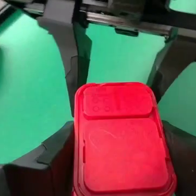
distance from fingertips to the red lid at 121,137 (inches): 0.7
